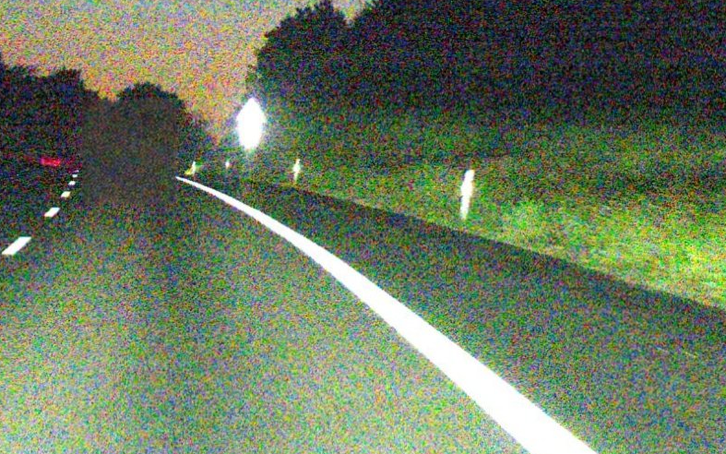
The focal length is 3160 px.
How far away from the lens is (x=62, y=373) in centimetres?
1974

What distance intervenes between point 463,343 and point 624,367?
2.55 m

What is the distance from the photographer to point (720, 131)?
193 ft

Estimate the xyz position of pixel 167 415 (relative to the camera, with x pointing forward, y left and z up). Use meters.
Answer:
(16.88, 1.05, -1.00)

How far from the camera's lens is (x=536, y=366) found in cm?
2042

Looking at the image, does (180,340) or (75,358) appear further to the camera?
(180,340)

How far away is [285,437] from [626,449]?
1687 millimetres

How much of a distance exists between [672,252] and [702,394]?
18.5m

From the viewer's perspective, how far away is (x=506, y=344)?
22.9 metres

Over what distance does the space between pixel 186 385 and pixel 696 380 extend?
10.4ft

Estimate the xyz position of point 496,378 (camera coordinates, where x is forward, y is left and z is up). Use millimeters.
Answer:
(19446, -818, -925)

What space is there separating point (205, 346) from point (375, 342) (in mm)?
1480

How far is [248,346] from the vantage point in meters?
22.2

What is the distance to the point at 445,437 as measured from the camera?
15853mm

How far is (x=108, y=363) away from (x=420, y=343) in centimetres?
313

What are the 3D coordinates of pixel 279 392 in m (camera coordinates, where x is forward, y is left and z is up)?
(18.51, 0.49, -0.96)

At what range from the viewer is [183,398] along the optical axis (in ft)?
59.0

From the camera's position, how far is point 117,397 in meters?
18.2

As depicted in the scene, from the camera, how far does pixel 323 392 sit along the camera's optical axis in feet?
60.8
